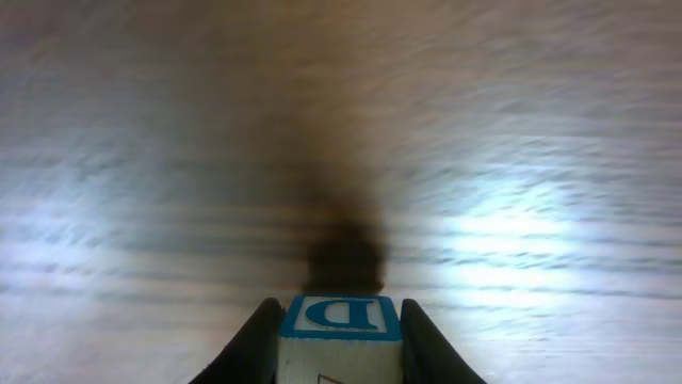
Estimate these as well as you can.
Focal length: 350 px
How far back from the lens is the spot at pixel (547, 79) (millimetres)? Somewhere near 75 millimetres.
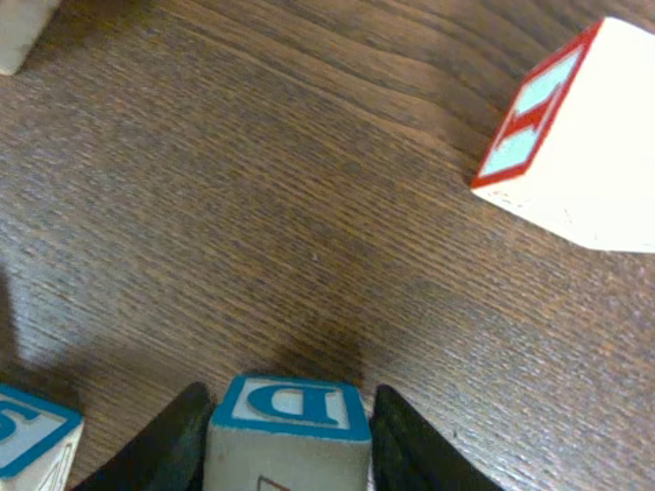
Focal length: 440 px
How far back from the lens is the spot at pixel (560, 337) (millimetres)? Somewhere near 110 millimetres.
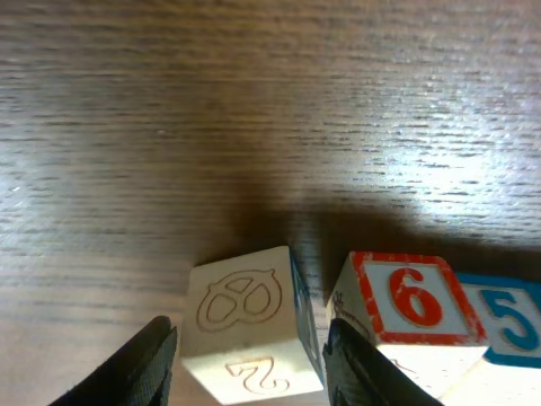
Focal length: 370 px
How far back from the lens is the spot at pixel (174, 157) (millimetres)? Somewhere near 85 millimetres.
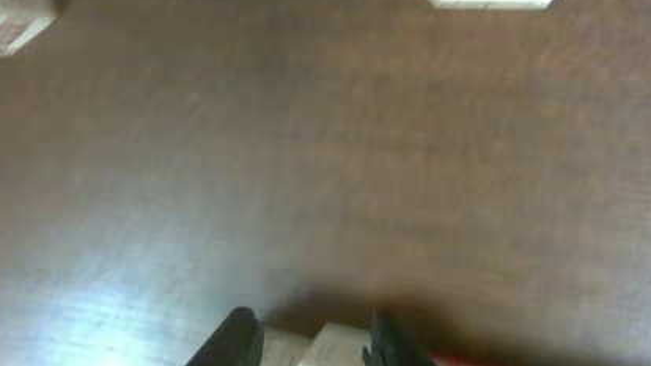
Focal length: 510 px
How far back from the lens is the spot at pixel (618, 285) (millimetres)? Somewhere near 154 millimetres.
